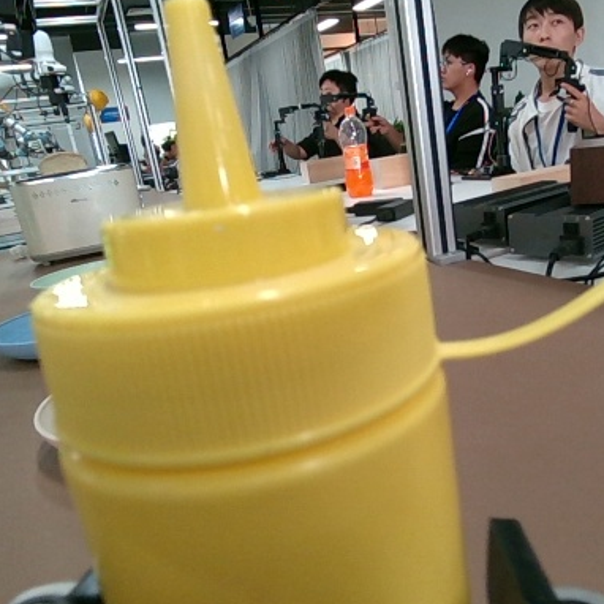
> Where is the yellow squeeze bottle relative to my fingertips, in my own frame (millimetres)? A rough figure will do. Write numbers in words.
Left six millimetres / up sixty-one millimetres / back eighty millimetres.
